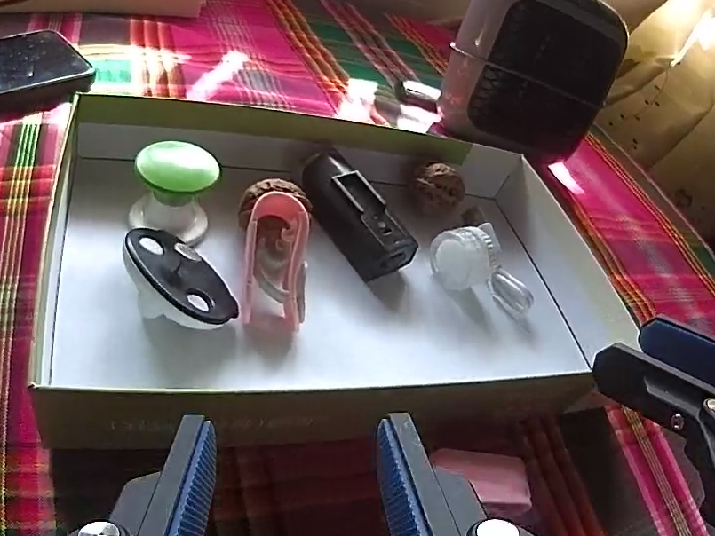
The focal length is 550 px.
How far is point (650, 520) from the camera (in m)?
0.191
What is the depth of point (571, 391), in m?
0.195
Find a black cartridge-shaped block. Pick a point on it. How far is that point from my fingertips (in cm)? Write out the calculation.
Where the fingertips would meet: pixel (293, 433), depth ≈ 13.1 cm
Black cartridge-shaped block: pixel (360, 214), depth ≈ 23.2 cm
Ahead = object depth − fingertip depth = 23.2 − 13.1 = 10.1 cm
Right of the fingertips ≈ 2.8 cm
Down from the fingertips ≈ -6.8 cm
Distance = √(ahead² + right² + down²) = √(10.1² + 2.8² + (-6.8)²) = 12.5 cm
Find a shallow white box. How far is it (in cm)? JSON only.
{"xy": [79, 185], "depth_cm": 22.5}
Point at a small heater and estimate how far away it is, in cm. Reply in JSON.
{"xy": [538, 61], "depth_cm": 30.6}
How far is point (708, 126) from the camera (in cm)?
66.0
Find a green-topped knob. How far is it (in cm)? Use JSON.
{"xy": [178, 167], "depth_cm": 20.2}
